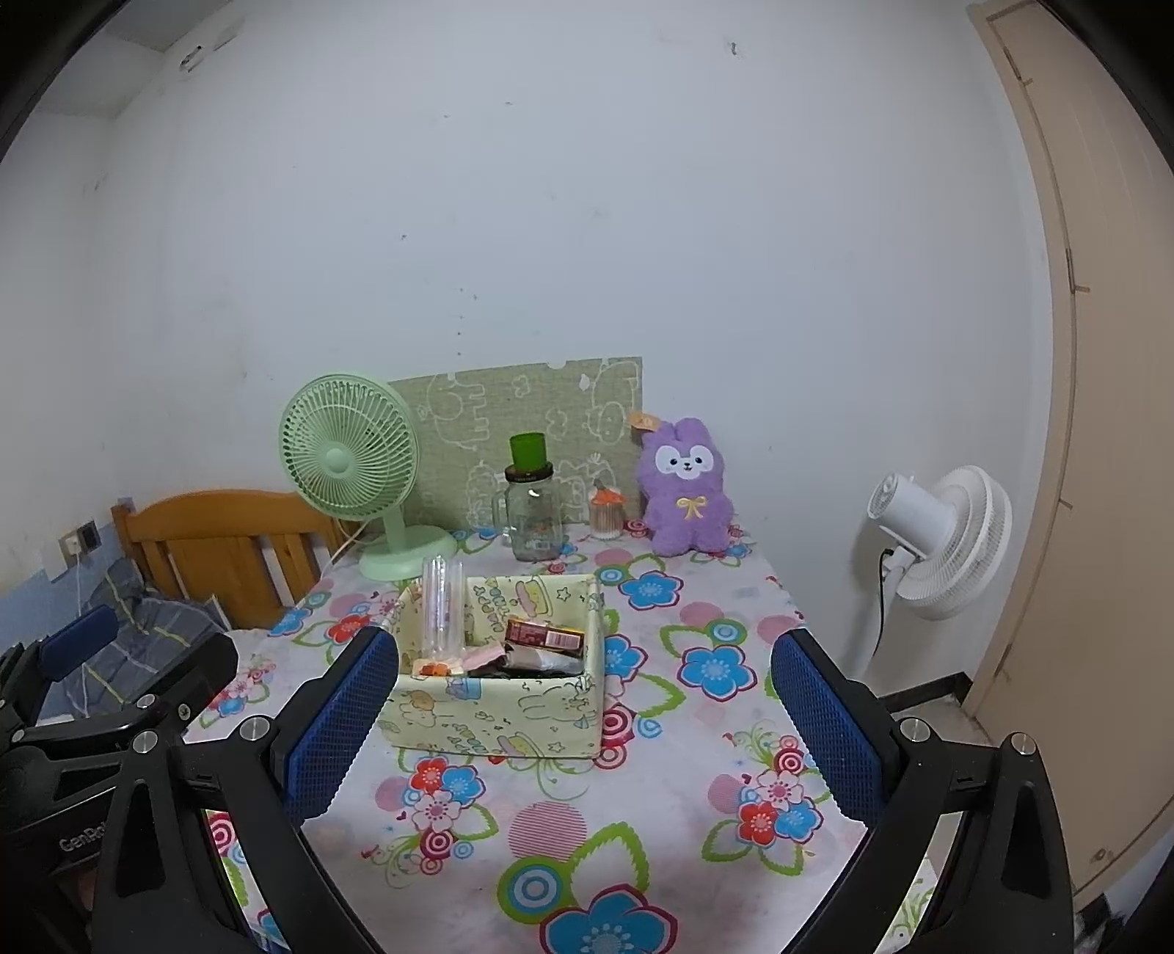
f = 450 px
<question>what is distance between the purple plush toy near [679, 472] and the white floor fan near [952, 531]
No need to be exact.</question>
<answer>50 cm</answer>
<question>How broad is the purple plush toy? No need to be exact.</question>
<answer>12 cm</answer>
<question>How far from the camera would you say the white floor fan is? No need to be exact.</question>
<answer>58 cm</answer>
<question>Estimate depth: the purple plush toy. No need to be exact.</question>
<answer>67 cm</answer>
